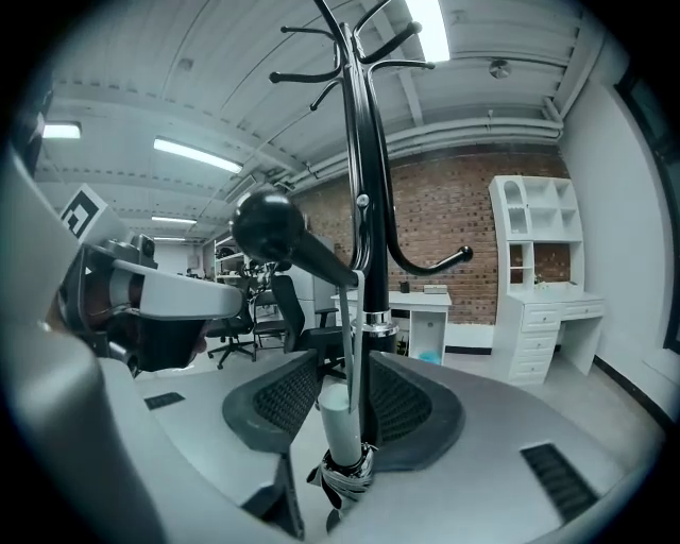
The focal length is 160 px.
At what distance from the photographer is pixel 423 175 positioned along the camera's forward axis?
67.72 inches

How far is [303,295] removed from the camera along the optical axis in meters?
2.005

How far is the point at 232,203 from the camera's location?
9.653 ft

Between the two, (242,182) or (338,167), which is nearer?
(338,167)

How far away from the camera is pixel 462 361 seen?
143.5 cm

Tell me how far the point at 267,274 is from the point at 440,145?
2931mm

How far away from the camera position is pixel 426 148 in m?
1.583

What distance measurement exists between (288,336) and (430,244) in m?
1.793

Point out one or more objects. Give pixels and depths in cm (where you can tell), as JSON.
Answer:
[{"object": "coat stand", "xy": [367, 191], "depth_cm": 15.5}, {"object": "folded umbrella", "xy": [339, 425]}]

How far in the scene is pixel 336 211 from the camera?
2388 millimetres

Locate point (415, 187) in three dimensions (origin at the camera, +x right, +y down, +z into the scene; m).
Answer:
(0.926, -1.065, 1.784)

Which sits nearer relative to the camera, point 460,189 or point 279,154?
point 460,189

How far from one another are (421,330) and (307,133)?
2956 millimetres

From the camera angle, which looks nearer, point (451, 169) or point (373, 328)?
point (373, 328)

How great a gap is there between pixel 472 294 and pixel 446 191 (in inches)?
48.83

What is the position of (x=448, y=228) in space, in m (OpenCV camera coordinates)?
(1.234, -0.500, 1.631)

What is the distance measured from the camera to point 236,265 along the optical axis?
13.556 feet

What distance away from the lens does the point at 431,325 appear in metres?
1.698
